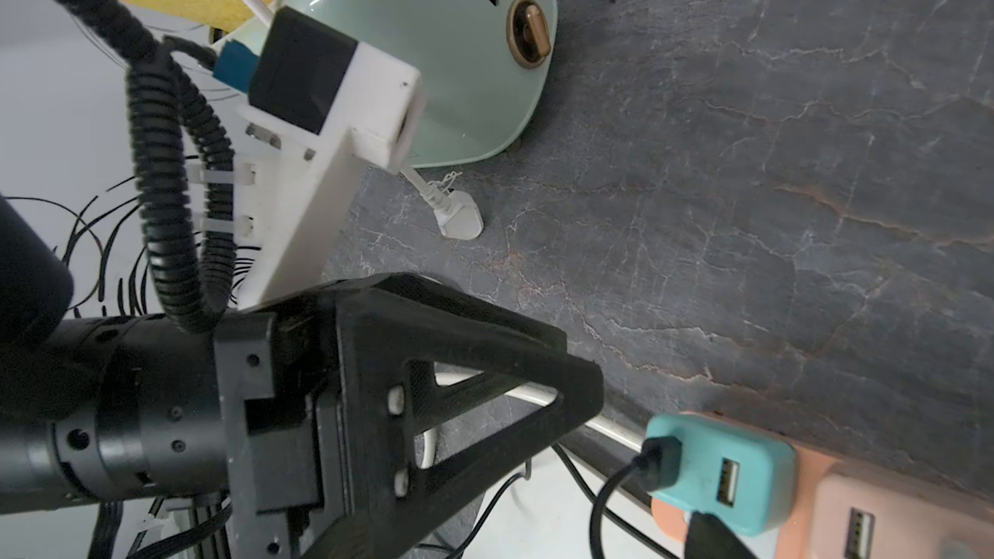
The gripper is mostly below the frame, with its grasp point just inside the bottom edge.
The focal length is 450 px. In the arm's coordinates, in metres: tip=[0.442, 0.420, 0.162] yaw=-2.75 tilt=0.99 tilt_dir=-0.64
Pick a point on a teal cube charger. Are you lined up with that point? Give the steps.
Teal cube charger: at (736, 480)
Going straight down, the gripper lands at: (607, 519)
Error right in the image: about 0.024 m
Error up in the image: about 0.008 m
Image right, in the arm's axes = (cos(yaw), sin(yaw)) = (cos(-2.75), sin(-2.75)) = (-0.924, -0.382)
Image up, in the arm's axes = (-sin(yaw), cos(yaw)) = (0.382, -0.924)
Move = error right * image right + error up * image up = 0.024 * (-0.924, -0.382) + 0.008 * (0.382, -0.924) = (-0.019, -0.017) m
Target = tip + move = (0.442, 0.420) + (-0.019, -0.017) = (0.423, 0.403) m
Length of the move = sqrt((-0.019)^2 + (-0.017)^2) = 0.025 m
Lined up (within 0.02 m)? 0.025 >= 0.02, so no
